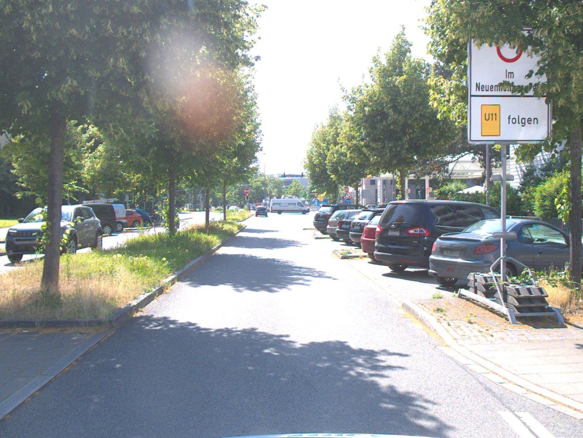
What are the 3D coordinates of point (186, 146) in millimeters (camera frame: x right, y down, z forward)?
(-3269, -2155, 18392)

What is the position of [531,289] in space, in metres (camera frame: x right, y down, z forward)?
(3.24, 0.91, 7.89)

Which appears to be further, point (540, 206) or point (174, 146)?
point (540, 206)

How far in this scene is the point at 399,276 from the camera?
1261 centimetres

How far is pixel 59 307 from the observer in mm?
7680

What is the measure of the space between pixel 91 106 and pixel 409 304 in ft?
17.7

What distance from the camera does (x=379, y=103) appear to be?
18.9 meters

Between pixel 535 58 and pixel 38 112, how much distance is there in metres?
7.00

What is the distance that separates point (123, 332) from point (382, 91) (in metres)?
14.1

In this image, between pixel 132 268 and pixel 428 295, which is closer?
pixel 428 295

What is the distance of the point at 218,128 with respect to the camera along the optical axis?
18820mm

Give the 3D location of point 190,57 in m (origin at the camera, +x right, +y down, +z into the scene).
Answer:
(-1.62, -2.48, 9.52)

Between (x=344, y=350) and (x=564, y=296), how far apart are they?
13.0 feet

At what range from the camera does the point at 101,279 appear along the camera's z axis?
8.65 m

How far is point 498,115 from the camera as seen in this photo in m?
8.48

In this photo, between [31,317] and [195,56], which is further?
[195,56]

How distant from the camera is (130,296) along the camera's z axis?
852 cm

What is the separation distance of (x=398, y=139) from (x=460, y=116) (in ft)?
33.5

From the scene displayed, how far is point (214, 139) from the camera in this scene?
19.2 m

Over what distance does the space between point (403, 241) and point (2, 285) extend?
819cm

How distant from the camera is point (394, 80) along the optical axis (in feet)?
62.7

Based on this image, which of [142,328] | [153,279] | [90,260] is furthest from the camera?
[90,260]

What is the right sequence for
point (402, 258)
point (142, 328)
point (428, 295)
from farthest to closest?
point (402, 258), point (428, 295), point (142, 328)
